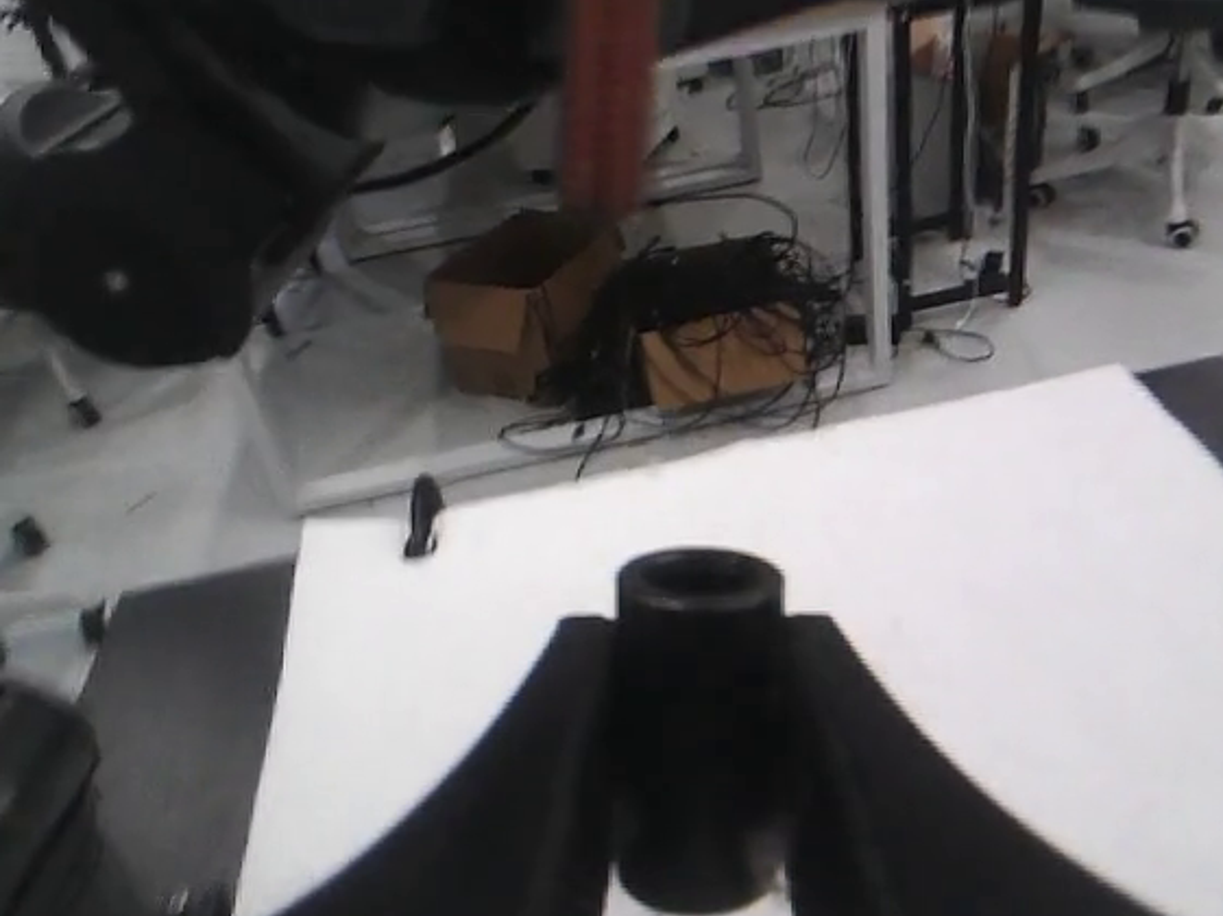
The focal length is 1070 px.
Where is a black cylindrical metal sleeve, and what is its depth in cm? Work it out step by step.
Location: (698, 746)
Opposite edges: (701, 548), (701, 914)
Span in the image = 914 − 548 = 366 px
Physical span ≈ 3.6 cm
Distance = focal length × physical span ÷ span in the image = 1070 × 3.6 ÷ 366 = 10.5 cm
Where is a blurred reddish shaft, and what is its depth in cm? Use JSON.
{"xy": [615, 49], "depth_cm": 9.9}
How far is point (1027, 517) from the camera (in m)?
0.67
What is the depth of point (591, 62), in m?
0.10
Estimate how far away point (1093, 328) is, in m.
2.07
